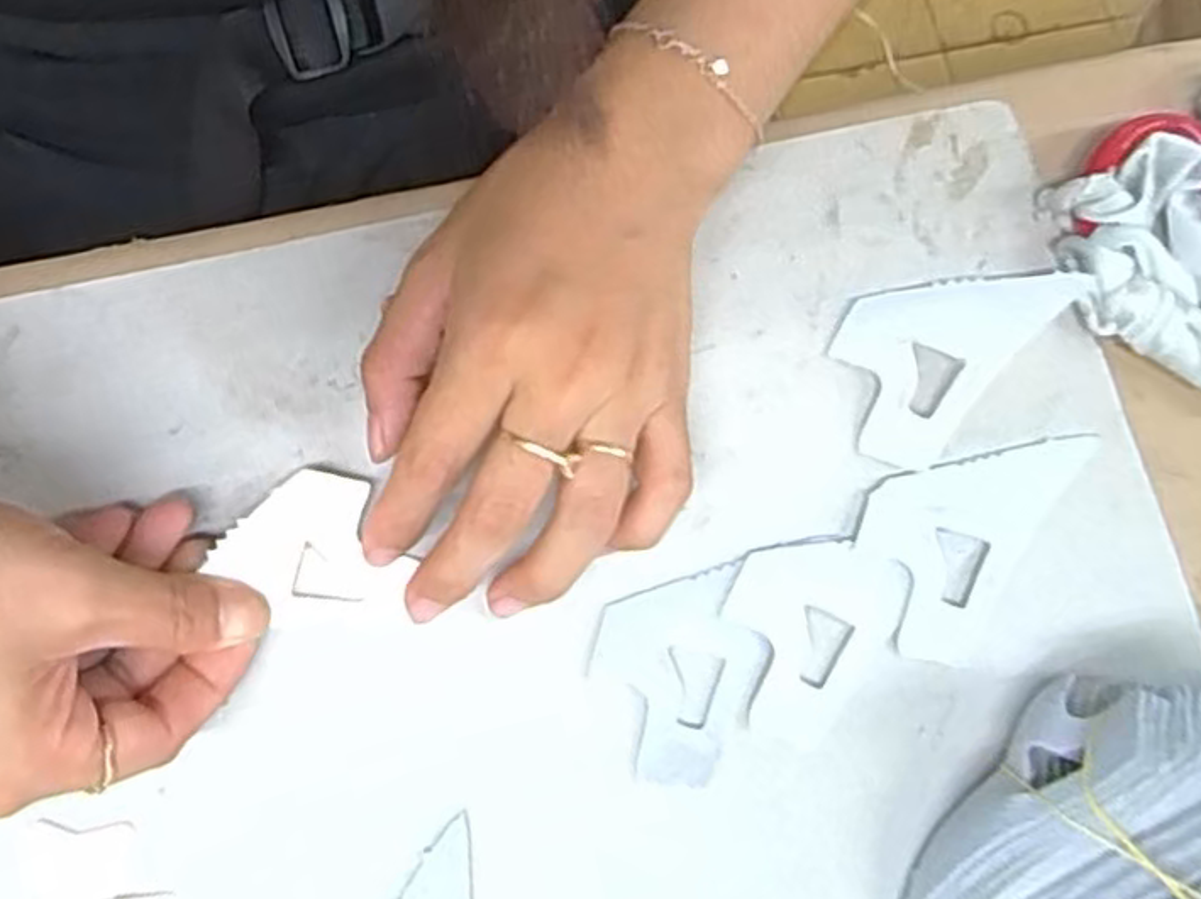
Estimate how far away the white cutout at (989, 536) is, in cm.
30.9
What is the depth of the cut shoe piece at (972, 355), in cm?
32.2
